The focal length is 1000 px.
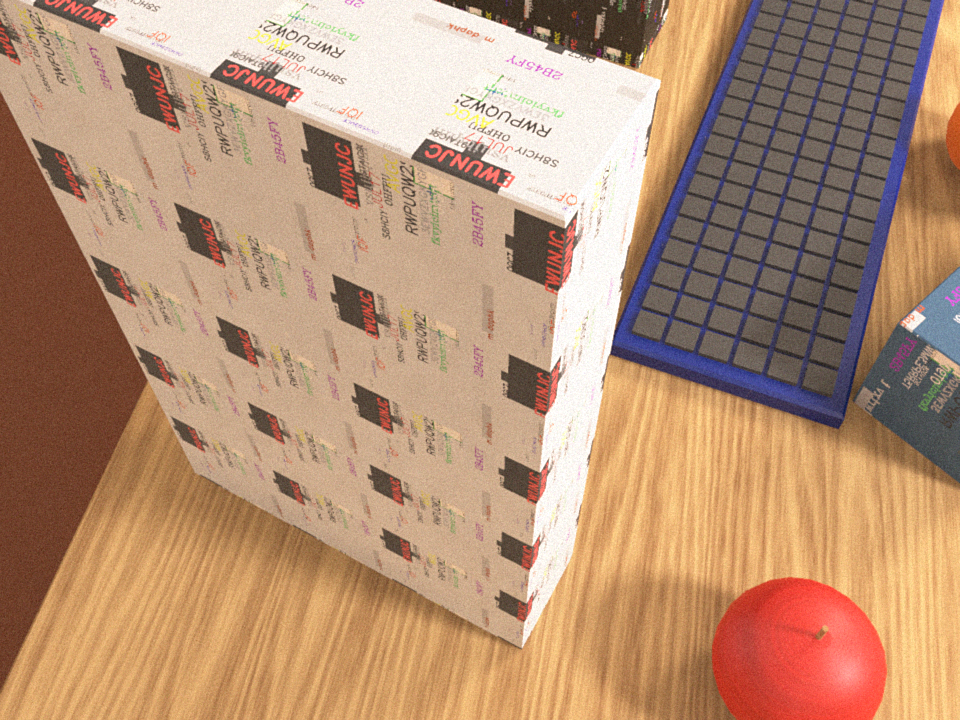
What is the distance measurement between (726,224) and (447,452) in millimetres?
318

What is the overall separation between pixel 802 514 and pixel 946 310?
0.404 ft

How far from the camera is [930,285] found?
59.3 cm

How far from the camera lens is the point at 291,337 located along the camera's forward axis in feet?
1.115

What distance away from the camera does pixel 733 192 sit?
24.09 inches

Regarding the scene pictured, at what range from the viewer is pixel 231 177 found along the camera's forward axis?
0.921 feet

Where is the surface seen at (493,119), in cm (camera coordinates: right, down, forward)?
(0.3, -5.8, 24.0)

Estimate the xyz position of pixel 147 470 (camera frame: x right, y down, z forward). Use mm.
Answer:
(-175, 58, 524)

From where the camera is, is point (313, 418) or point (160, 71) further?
point (313, 418)

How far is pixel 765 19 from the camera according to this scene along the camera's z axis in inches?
27.76

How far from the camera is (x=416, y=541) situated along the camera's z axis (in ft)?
1.412

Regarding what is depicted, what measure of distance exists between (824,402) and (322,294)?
0.326 metres

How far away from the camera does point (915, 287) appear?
0.592m

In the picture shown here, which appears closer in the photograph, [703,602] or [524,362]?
[524,362]

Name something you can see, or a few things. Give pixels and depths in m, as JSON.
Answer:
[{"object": "keyboard", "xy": [785, 206], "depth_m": 0.605}]

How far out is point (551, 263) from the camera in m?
0.237

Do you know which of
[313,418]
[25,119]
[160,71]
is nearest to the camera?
[160,71]

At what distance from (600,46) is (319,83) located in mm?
493
